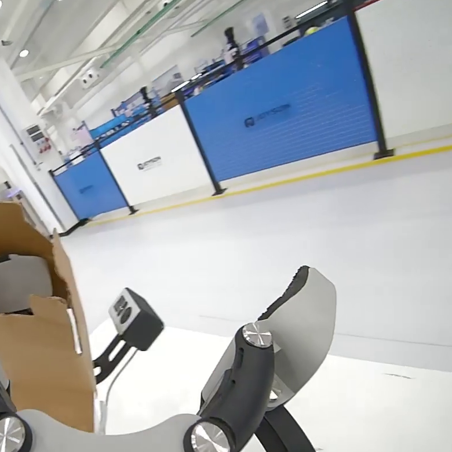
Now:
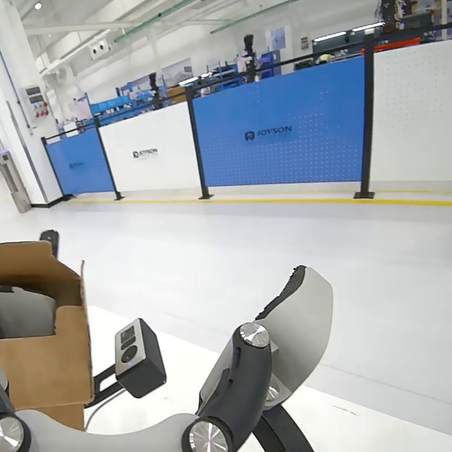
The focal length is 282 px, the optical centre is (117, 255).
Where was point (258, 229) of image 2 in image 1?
[279, 213]
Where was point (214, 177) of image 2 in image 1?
[223, 171]
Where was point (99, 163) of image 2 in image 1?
[107, 183]
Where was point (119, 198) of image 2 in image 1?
[133, 212]
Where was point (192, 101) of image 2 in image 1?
[184, 103]
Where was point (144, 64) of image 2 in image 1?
[133, 81]
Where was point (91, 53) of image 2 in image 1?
[82, 84]
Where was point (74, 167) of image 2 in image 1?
[84, 191]
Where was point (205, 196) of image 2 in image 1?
[218, 191]
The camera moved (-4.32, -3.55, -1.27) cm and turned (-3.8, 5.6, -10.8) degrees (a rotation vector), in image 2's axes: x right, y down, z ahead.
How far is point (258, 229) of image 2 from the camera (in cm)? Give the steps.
Same point in image 1: (279, 213)
Lens distortion: too large to triangulate
Depth by eye ≈ 226.5 cm
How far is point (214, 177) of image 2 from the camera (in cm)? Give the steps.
Same point in image 1: (223, 171)
Lens distortion: small
With the camera's turn undone = (223, 171) rotated by (3.8, -5.6, 10.8) degrees = (210, 172)
Parallax in y = 172 − 177 = -5 px, too small to triangulate
Depth by eye ≈ 309.4 cm
